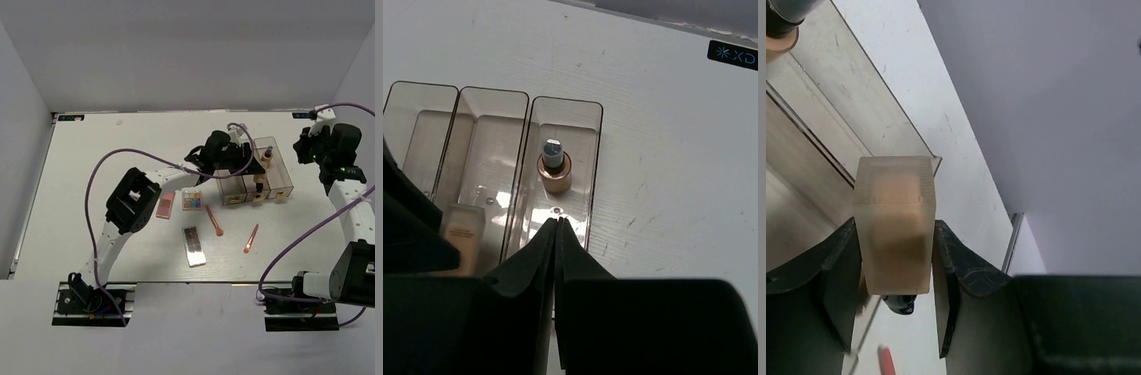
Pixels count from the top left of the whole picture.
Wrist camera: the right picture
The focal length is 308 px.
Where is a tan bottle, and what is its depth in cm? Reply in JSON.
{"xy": [895, 227], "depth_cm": 12.4}
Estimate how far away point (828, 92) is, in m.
0.253
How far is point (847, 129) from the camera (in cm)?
26.5
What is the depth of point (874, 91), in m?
0.228
